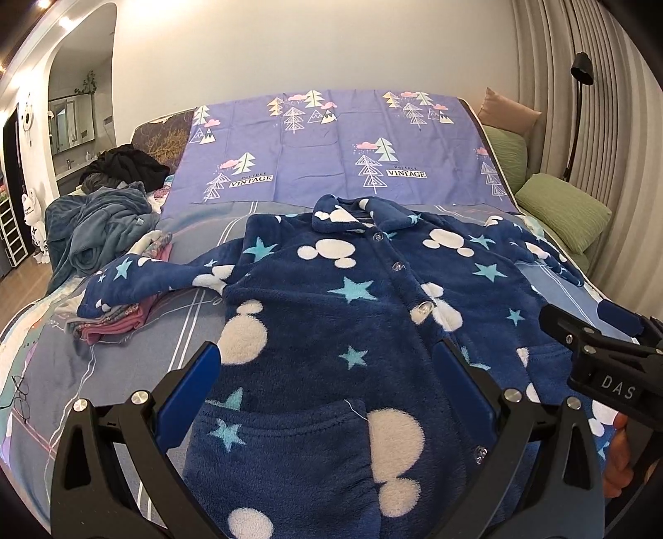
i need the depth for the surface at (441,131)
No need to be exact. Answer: 39in
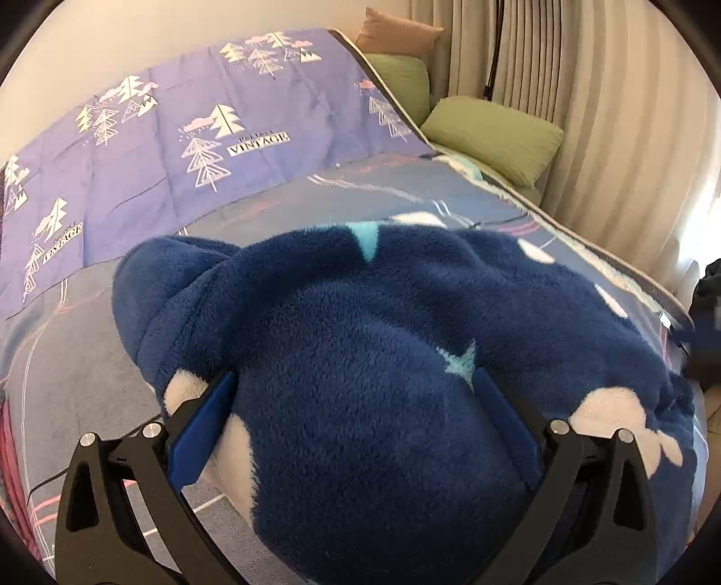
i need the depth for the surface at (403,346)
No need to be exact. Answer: 4in
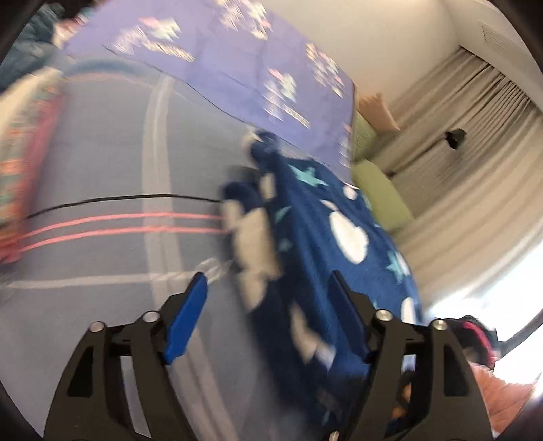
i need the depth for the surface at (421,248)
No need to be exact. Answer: 45in
